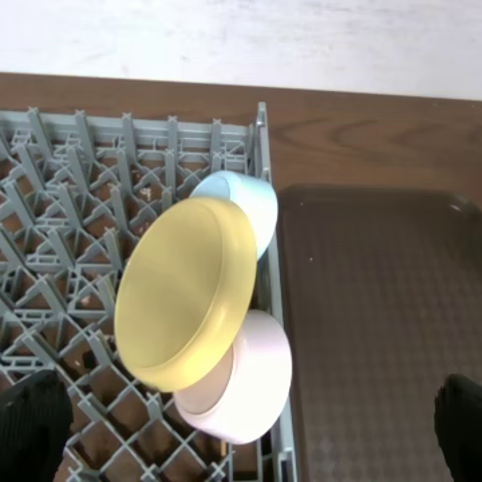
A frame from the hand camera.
Tell me whether the jaws would still fall short of the yellow plate at (188,281) once pushed 10 cm along their axis. Return a boolean. -> true
Which side would I find the yellow plate at (188,281) on relative to my fingers, left or right? -> In this image, the yellow plate at (188,281) sits on the gripper's left.
